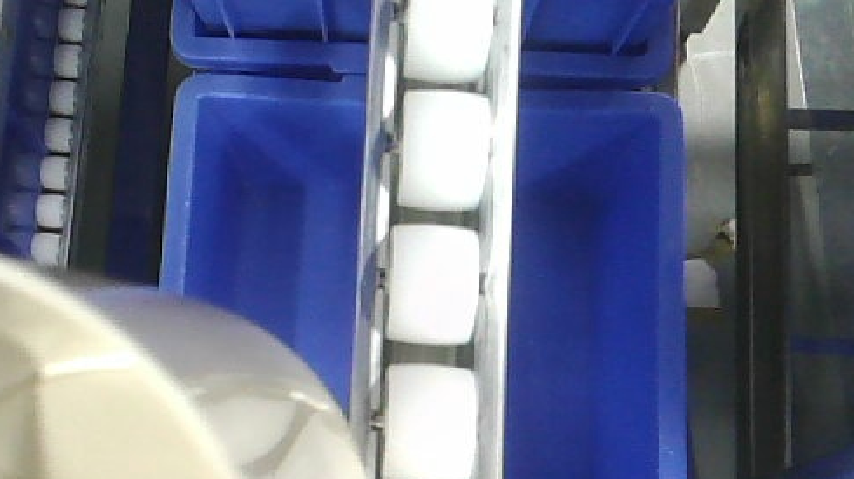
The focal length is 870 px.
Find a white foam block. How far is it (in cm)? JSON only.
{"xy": [447, 124], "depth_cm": 22.2}
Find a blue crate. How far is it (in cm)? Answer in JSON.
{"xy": [265, 185], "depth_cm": 72.1}
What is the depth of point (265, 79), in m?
0.605
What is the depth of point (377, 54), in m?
0.240
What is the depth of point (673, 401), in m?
0.543
